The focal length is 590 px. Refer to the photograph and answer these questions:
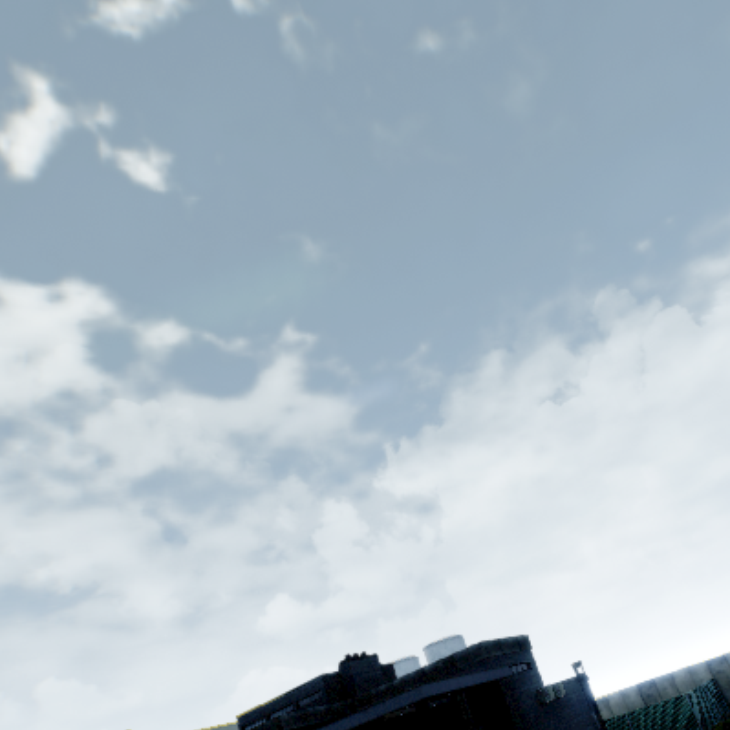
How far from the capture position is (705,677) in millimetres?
31639

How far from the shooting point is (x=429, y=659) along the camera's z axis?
52.4 m

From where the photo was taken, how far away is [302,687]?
87.7 ft

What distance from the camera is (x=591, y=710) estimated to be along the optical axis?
2366 cm

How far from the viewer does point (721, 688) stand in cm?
3084

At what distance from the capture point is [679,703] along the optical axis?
27171 mm

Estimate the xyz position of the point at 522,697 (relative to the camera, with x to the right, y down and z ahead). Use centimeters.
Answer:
(639, 1363, 2122)

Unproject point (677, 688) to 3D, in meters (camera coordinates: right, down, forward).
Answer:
(20.10, 20.97, 32.49)

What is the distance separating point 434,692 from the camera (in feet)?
56.2

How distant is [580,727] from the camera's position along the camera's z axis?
22.7 m

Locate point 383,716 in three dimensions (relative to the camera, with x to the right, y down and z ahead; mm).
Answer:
(657, 12021, 18209)

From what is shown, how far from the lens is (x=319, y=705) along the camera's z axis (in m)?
25.7

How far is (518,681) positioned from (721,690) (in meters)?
19.4
